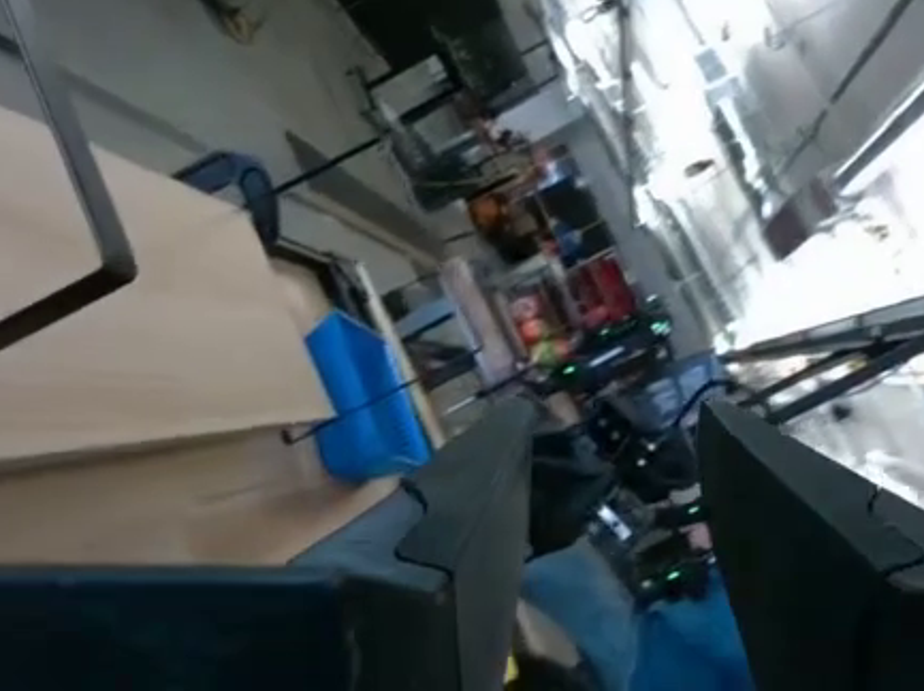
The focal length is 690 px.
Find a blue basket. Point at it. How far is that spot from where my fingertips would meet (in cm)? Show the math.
Where the fingertips would meet: pixel (628, 434), depth ≈ 11.0 cm
Blue basket: pixel (372, 442), depth ≈ 60.3 cm
Ahead = object depth − fingertip depth = 60.3 − 11.0 = 49.3 cm
Right of the fingertips ≈ -17.8 cm
Down from the fingertips ≈ 9.3 cm
Distance = √(ahead² + right² + down²) = √(49.3² + (-17.8)² + 9.3²) = 53.2 cm
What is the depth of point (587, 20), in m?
4.304
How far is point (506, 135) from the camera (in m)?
4.630
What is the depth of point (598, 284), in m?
4.371
